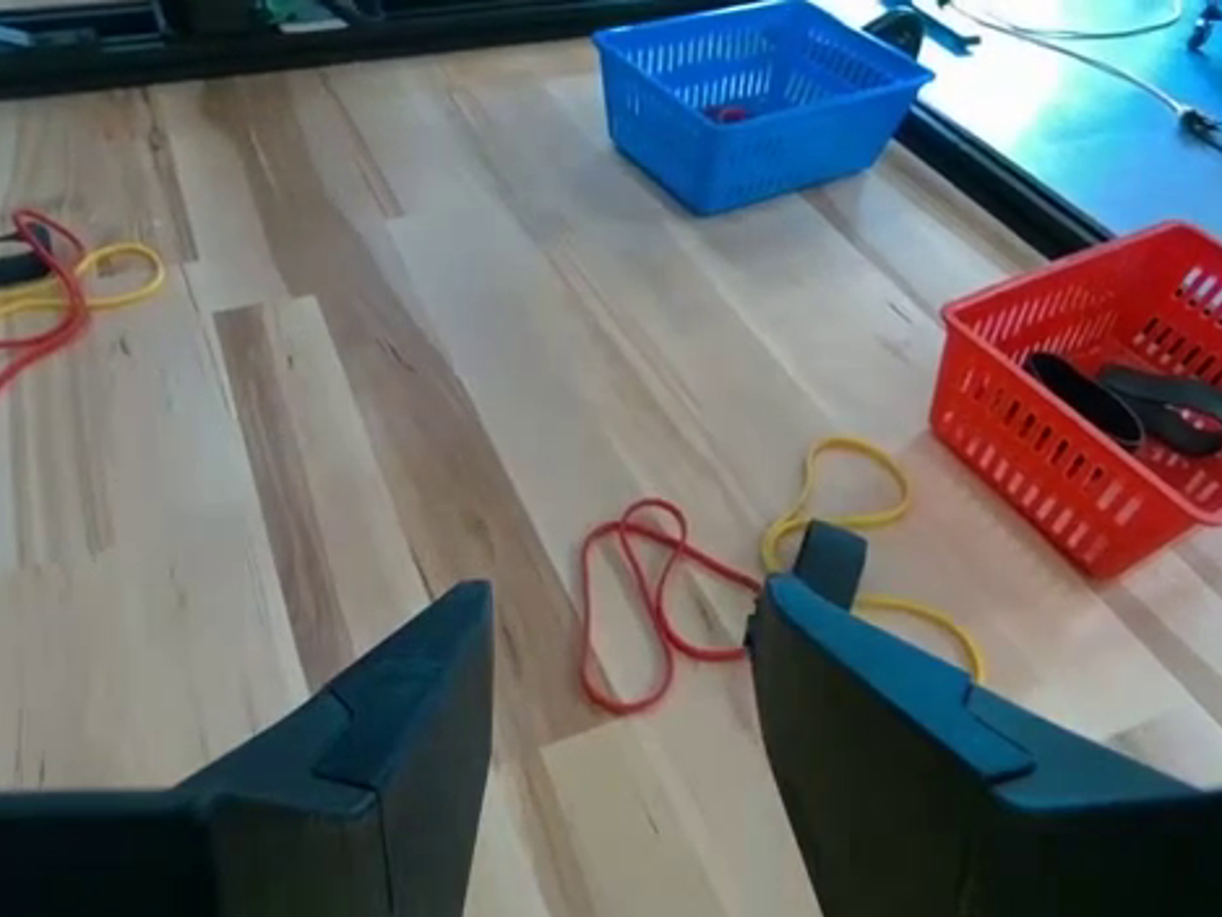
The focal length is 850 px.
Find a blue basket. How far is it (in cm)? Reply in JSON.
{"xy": [759, 95], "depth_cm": 52.4}
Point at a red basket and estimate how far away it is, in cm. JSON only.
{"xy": [1158, 303], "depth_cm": 37.2}
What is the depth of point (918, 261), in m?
0.428
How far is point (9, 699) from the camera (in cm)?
24.5
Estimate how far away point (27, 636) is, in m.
0.258
